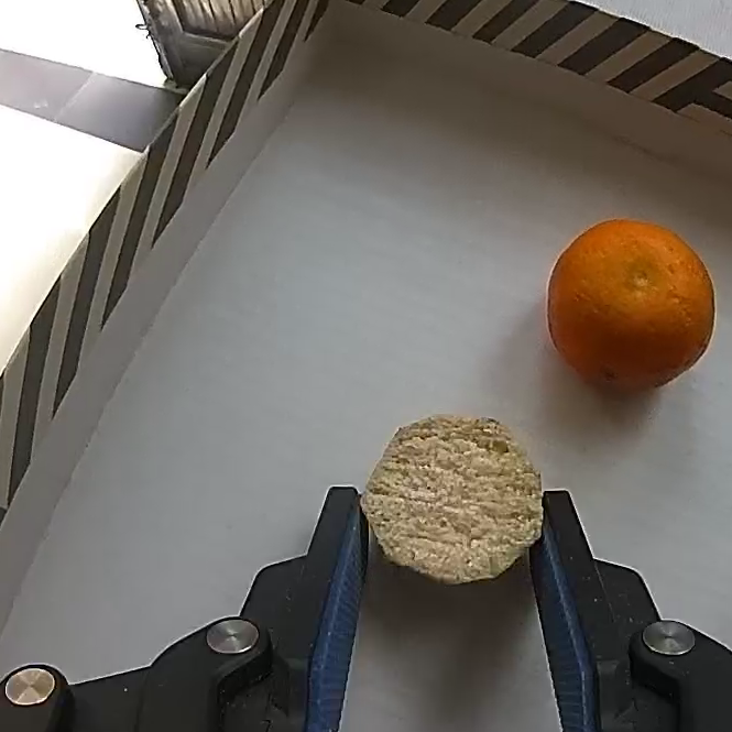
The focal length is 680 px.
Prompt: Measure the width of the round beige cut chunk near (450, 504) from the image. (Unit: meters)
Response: 0.030 m

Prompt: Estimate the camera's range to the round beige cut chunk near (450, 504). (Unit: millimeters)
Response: 113 mm

